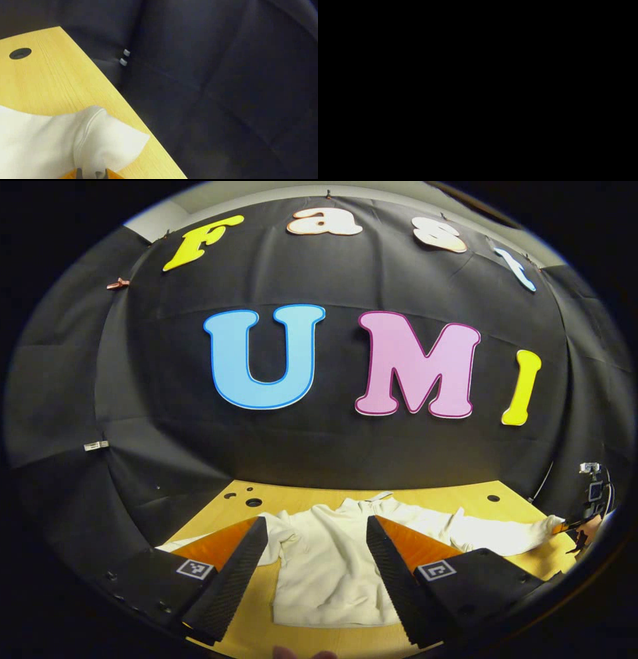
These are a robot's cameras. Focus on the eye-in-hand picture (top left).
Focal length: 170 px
Quick one: depth of the surface at (106, 74)? Use cm. A rough figure will do. Use a full sentence.
By my estimate, the surface at (106, 74) is 58 cm from the camera.

depth check: the surface at (51, 151) vs the surface at (159, 123), which is farther
Use a full sentence.
Of the two, the surface at (51, 151) and the surface at (159, 123), the farther is the surface at (159, 123).

Is it more than 30 cm from the camera to the surface at (106, 17)?
Yes.

